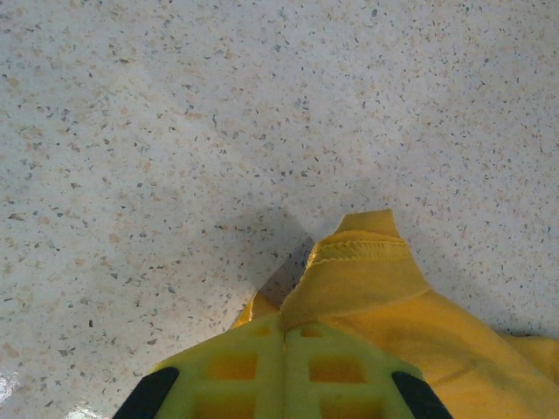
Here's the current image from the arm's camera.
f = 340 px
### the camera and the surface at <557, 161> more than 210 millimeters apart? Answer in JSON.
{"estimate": true}

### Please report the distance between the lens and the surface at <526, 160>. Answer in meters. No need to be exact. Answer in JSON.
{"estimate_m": 0.25}

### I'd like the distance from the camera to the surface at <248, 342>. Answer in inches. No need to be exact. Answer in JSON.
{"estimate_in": 3}

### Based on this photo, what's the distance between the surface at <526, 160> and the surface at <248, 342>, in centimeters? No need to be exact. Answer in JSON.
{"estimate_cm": 27}

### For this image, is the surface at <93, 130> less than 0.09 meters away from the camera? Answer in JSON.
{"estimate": false}

